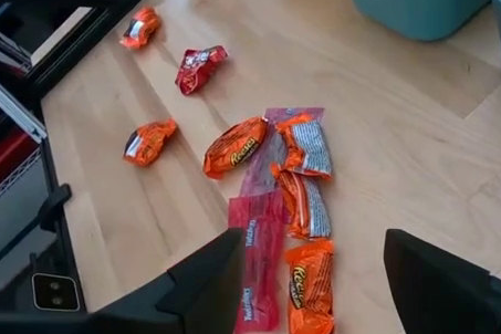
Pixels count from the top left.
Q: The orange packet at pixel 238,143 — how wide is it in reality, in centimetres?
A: 3.4 centimetres.
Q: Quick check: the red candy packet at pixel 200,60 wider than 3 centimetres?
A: Yes.
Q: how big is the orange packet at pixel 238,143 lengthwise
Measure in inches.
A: 2.9 inches.
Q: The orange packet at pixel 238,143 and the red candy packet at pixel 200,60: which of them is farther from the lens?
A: The red candy packet.
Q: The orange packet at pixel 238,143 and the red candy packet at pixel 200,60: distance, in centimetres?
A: 14.3 centimetres.
